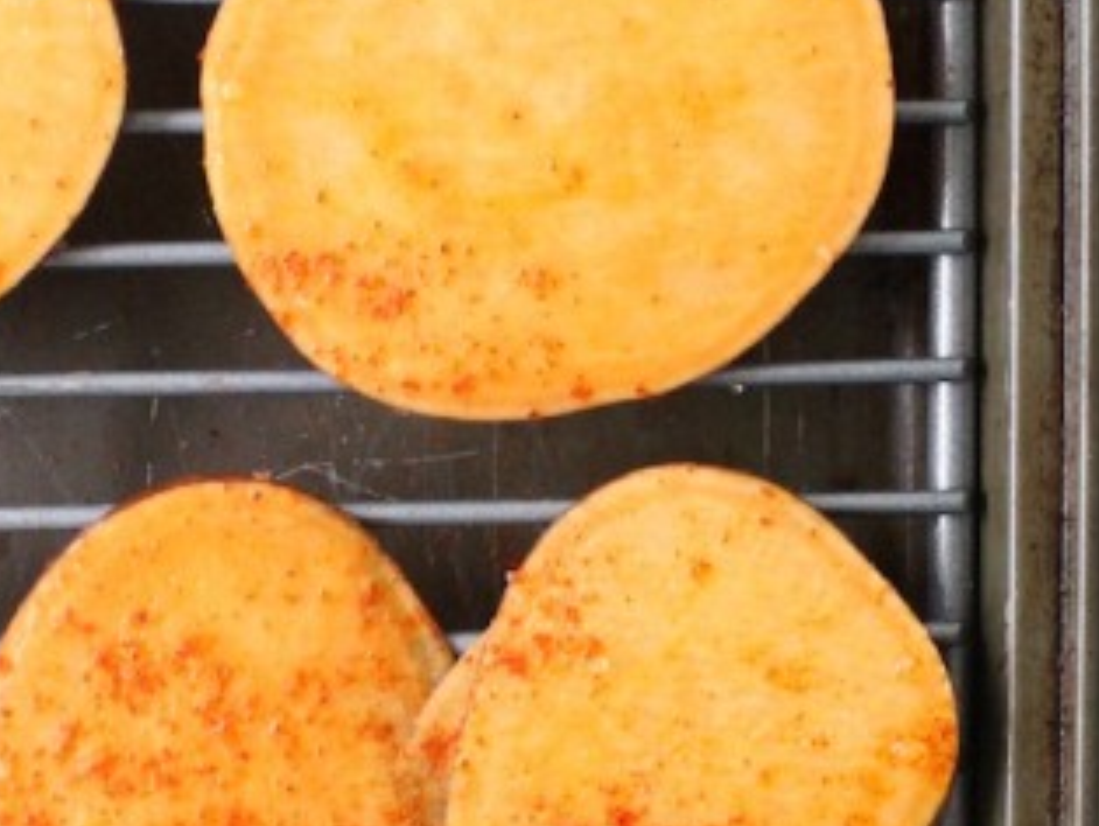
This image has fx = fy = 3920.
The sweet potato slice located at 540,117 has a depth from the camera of 40.4 centimeters.
